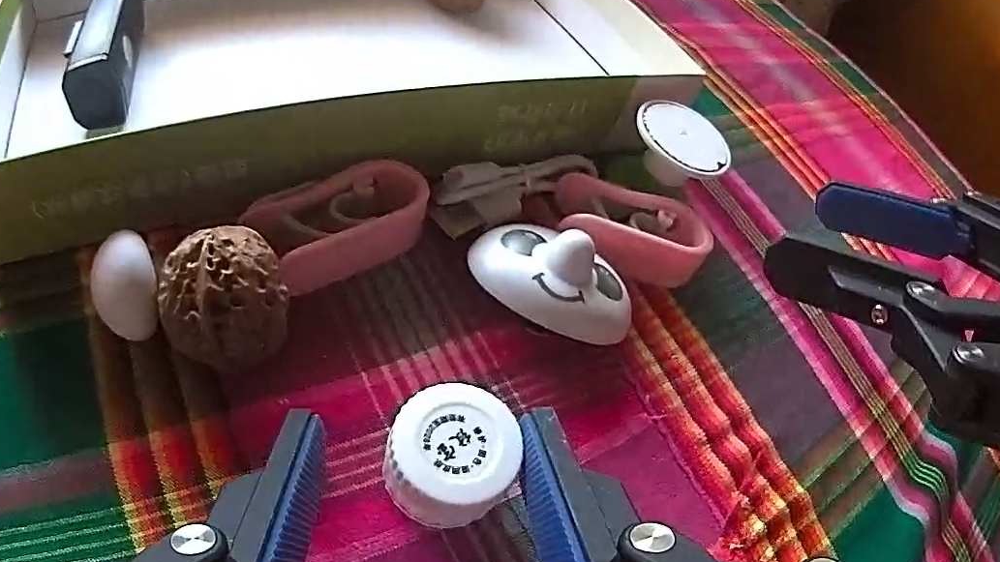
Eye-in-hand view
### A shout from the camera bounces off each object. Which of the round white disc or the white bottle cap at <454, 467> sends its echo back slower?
The round white disc.

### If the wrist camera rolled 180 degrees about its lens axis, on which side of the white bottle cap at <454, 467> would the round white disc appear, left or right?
Left.

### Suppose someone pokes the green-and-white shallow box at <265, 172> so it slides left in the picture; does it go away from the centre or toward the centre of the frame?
Away from the centre.

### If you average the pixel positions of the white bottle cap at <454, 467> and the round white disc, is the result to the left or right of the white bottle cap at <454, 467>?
Right.

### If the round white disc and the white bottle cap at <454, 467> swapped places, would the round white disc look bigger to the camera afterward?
Yes.

